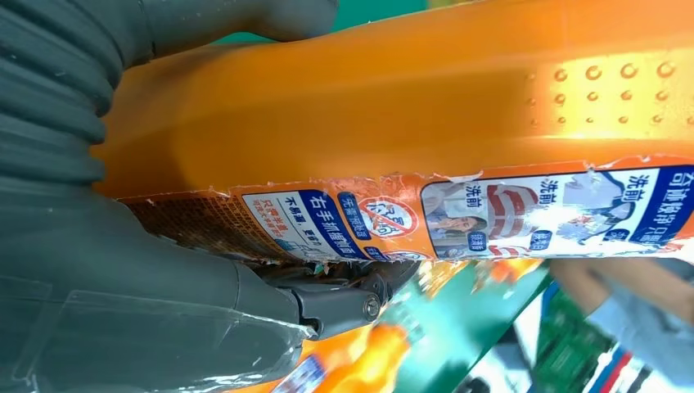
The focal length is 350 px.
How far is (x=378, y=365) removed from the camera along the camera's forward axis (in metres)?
0.377

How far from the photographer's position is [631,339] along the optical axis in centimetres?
65.0

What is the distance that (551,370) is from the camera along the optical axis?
1979 millimetres

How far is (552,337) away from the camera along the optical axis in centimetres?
211.0

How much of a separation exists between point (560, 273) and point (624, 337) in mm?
157

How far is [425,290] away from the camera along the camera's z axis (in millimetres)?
463

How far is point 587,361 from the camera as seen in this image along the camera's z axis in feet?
6.461

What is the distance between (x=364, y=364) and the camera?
0.367m

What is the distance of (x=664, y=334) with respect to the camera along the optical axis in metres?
0.588

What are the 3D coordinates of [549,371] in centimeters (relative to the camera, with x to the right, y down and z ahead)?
(115.3, 96.4, 197.6)

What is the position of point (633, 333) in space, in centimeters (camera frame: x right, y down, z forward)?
(52.9, 24.4, 64.2)

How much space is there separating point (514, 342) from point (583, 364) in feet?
5.587

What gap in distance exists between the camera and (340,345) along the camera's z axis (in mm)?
312

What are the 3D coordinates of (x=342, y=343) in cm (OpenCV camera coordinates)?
(-0.3, 12.6, 31.2)

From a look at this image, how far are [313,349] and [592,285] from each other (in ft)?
2.006
